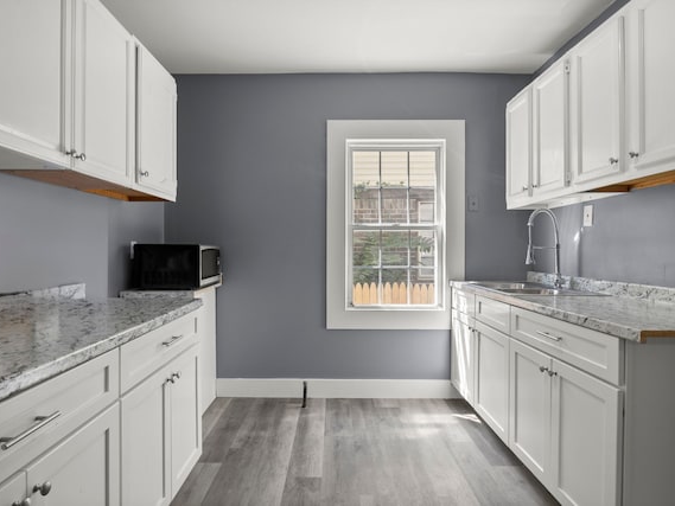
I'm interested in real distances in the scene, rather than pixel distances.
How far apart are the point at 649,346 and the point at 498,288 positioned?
1.52 meters

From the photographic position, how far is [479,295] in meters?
2.80

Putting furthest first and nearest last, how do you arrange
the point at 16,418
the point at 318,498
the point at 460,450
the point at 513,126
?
1. the point at 513,126
2. the point at 460,450
3. the point at 318,498
4. the point at 16,418

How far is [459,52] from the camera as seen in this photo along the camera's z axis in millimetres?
3095

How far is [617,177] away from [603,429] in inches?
43.1

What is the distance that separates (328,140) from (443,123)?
0.92 metres

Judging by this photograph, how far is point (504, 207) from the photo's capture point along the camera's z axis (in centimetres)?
346

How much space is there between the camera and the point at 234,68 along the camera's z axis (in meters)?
3.33

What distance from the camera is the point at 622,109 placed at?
1.88 m

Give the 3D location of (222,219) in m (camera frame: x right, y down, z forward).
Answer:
(-0.91, -0.26, 3.43)

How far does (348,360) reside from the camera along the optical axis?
3440 millimetres

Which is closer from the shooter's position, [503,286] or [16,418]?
[16,418]

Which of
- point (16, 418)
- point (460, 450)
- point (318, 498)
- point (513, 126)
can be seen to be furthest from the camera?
point (513, 126)

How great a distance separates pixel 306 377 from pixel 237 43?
2.51 meters

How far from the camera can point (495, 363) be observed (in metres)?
2.56

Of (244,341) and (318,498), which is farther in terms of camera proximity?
(244,341)

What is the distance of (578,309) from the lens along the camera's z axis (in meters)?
1.81

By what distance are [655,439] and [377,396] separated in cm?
217

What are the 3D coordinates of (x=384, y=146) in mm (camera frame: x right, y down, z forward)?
(383, -863, 3502)

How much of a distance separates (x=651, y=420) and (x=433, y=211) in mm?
2294

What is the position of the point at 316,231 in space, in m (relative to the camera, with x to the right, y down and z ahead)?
(-0.17, -0.17, 3.43)

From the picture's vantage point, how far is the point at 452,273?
3431 mm

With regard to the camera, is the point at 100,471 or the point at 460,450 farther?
the point at 460,450
